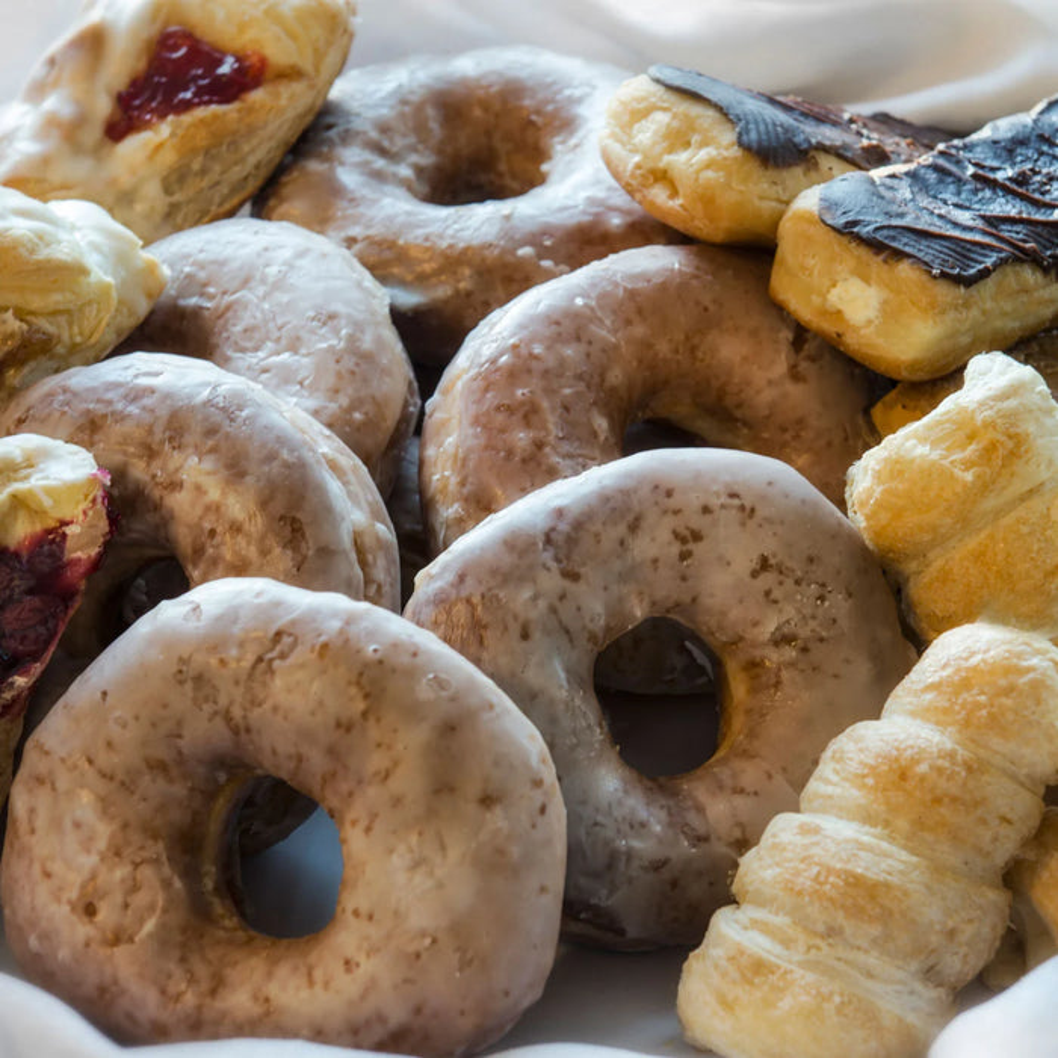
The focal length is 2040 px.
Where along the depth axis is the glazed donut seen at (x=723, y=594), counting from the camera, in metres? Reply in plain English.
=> Seen from the camera, the glazed donut seen at (x=723, y=594) lies at a depth of 0.375 metres.
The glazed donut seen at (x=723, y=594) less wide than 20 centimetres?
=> Yes.
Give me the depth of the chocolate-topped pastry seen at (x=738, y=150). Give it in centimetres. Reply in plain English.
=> The distance from the camera to the chocolate-topped pastry seen at (x=738, y=150) is 42.2 centimetres.
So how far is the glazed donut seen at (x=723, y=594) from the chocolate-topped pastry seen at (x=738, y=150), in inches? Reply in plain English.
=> The segment joining the glazed donut seen at (x=723, y=594) and the chocolate-topped pastry seen at (x=738, y=150) has a length of 4.0 inches.
